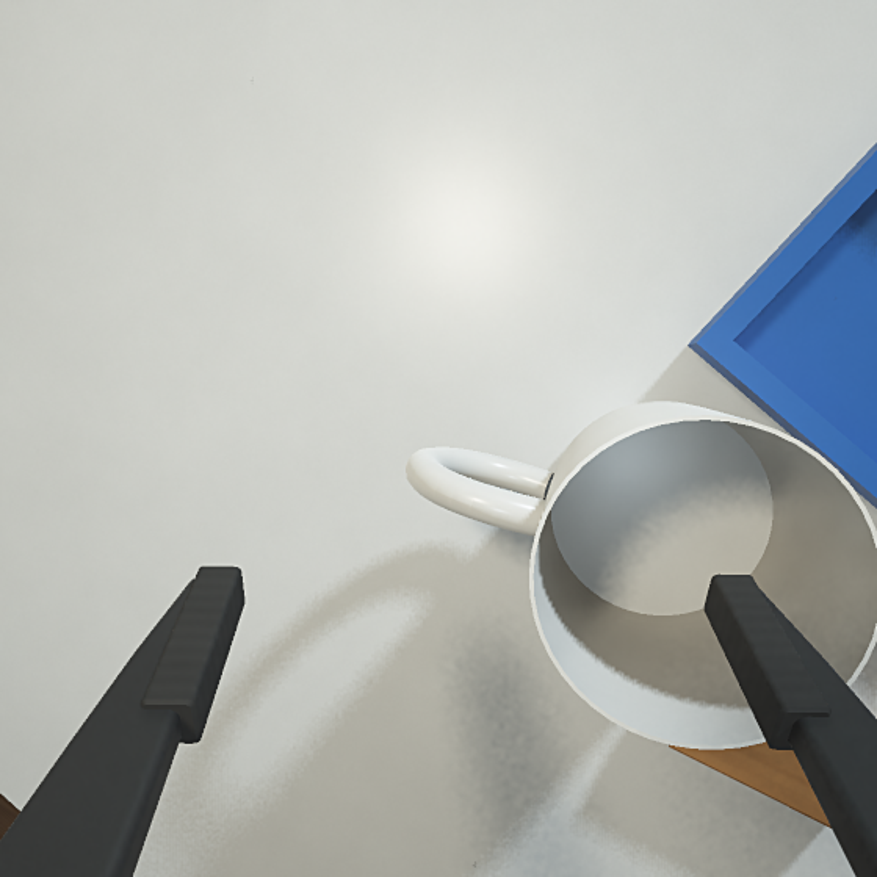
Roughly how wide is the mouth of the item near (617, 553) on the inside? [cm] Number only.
7
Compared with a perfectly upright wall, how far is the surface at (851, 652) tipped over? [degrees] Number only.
0
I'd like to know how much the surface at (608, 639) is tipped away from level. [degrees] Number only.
90
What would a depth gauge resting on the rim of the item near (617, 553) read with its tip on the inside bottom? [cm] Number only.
9
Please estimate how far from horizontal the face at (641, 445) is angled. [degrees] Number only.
0
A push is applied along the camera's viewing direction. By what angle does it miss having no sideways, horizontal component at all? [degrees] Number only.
12
